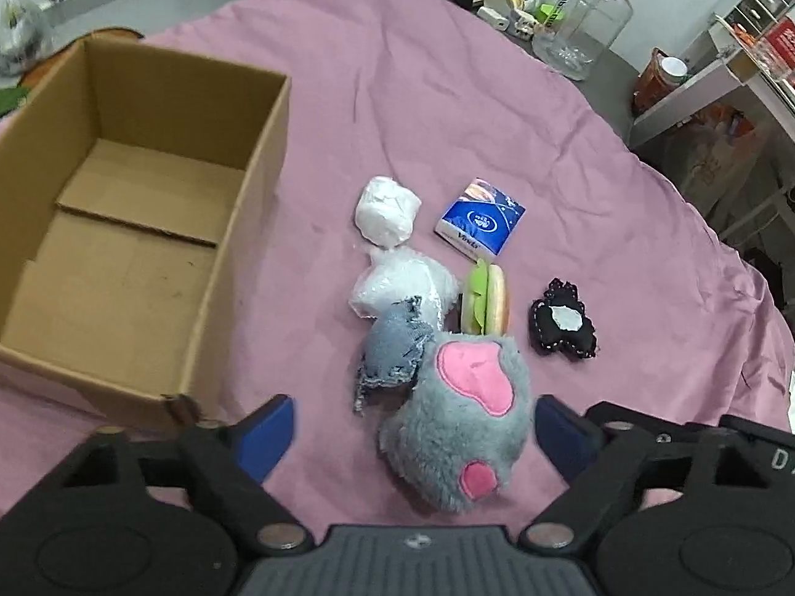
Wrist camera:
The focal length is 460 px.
After a top-bottom mirror of this image, would the part of the cardboard box at [87, 252] sit in the left or right half?
Left.

Which side of the frame should the arm head for if it wants to avoid the cardboard box at [87, 252]: right or left?
Right.

